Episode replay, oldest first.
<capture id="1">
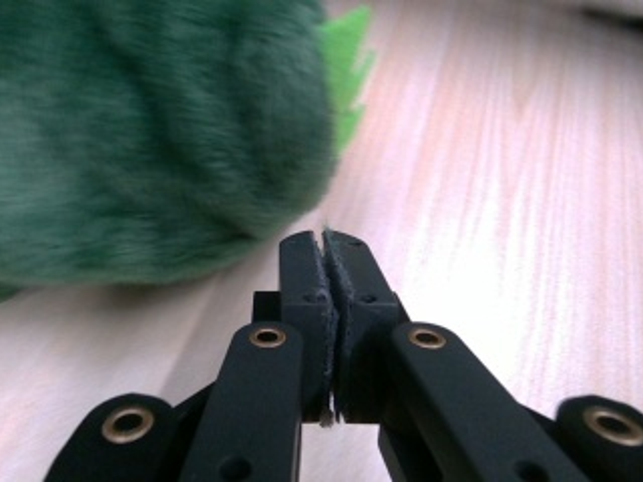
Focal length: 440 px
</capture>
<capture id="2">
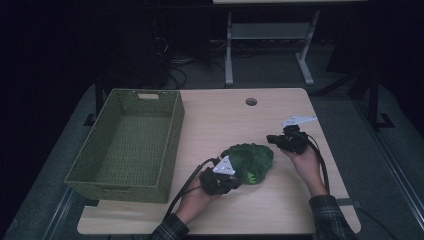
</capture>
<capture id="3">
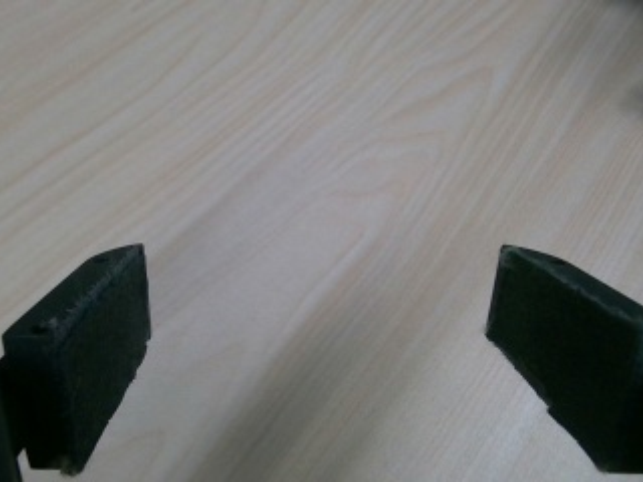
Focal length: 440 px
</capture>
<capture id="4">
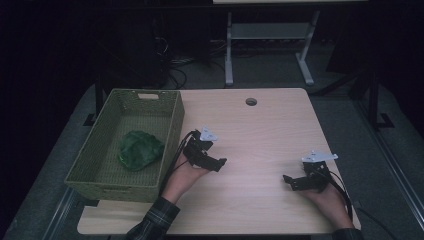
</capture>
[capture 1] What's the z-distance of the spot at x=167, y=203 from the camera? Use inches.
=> 4.1 inches.
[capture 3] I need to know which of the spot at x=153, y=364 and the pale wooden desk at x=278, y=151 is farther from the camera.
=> The pale wooden desk at x=278, y=151, it's more distant.
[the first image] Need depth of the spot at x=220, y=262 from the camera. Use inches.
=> Looks like 4.6 inches.
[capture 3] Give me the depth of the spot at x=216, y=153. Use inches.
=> Close to 8.2 inches.
